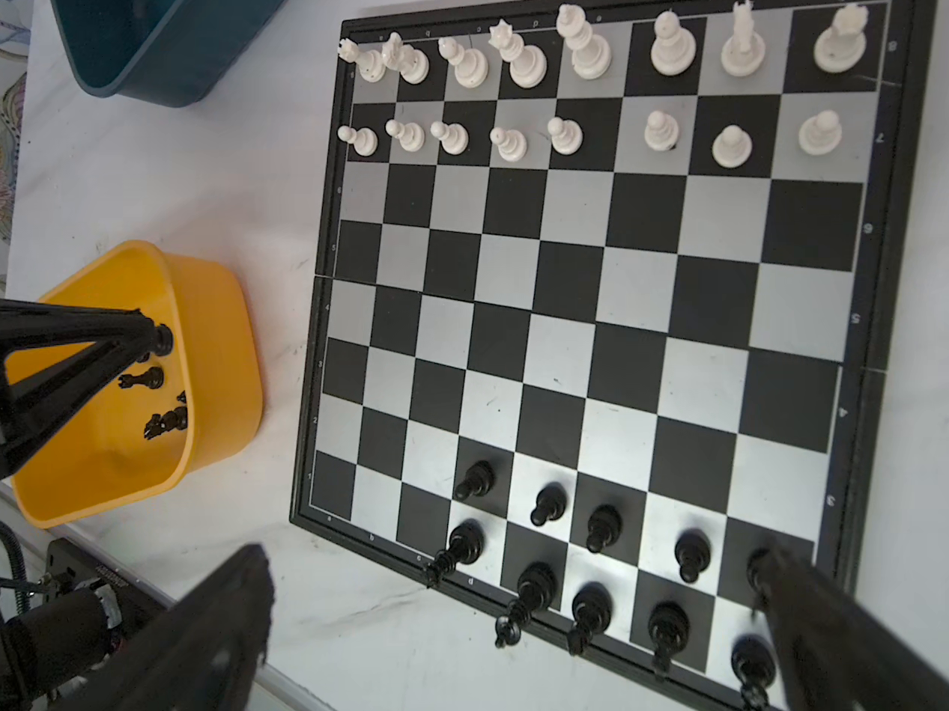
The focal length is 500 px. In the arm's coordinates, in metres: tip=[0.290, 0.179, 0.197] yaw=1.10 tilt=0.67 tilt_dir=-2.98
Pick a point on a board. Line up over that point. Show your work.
Board: pixel (613, 319)
Spot straight below the gripper: (650, 416)
Error right in the picture ≈ -0.017 m
Error up in the picture ≈ 0.044 m
Picture right, in the arm's axes = (cos(yaw), sin(yaw)) = (cos(1.10), sin(1.10)) = (0.454, 0.891)
Picture up, in the arm's axes = (-sin(yaw), cos(yaw)) = (-0.891, 0.454)
Move = error right × picture right + error up × picture up = -0.017 × (0.454, 0.891) + 0.044 × (-0.891, 0.454) = (-0.047, 0.005) m
Target = tip + move = (0.290, 0.179) + (-0.047, 0.005) = (0.243, 0.184) m
Length of the move = √((-0.047)² + 0.005²) = 0.047 m
Lined up already (within 0.02 m)? 0.047 ≥ 0.02, so no
